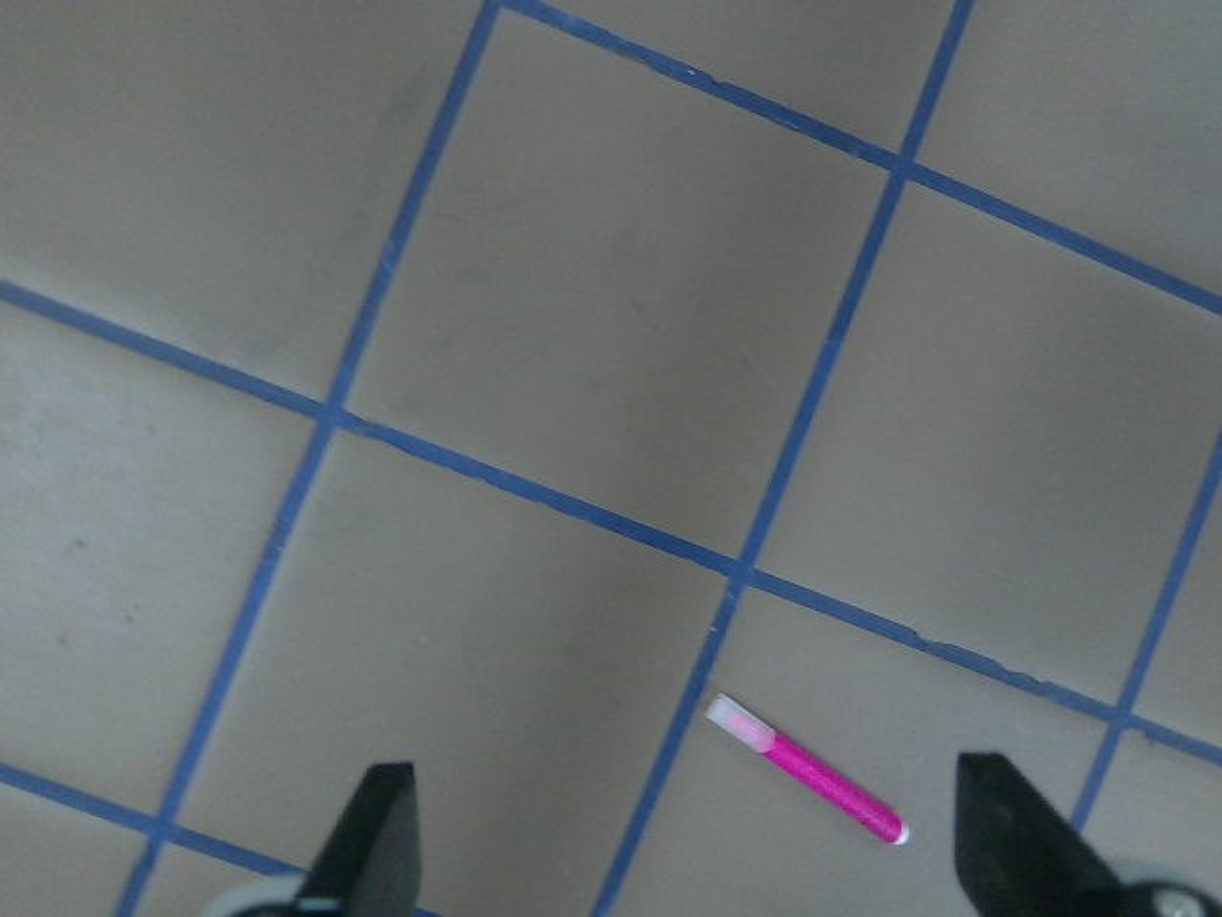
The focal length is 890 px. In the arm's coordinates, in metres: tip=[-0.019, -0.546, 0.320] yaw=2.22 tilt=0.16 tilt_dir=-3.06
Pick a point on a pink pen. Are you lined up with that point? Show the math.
Pink pen: at (728, 715)
Going straight down, the gripper lands at: (590, 577)
Offset right in the image ~ 0.074 m
Offset up in the image ~ -0.078 m
Image right, in the arm's axes = (cos(yaw), sin(yaw)) = (cos(2.22), sin(2.22)) = (-0.605, 0.797)
Image up, in the arm's axes = (-sin(yaw), cos(yaw)) = (-0.797, -0.605)
Move = offset right * image right + offset up * image up = 0.074 * (-0.605, 0.797) + (-0.078) * (-0.797, -0.605) = (0.017, 0.106) m
Goal = tip + move = (-0.019, -0.546) + (0.017, 0.106) = (-0.002, -0.440) m
Length of the move = sqrt(0.017**2 + 0.106**2) = 0.107 m
Lined up (within 0.02 m)? 0.107 >= 0.02, so no
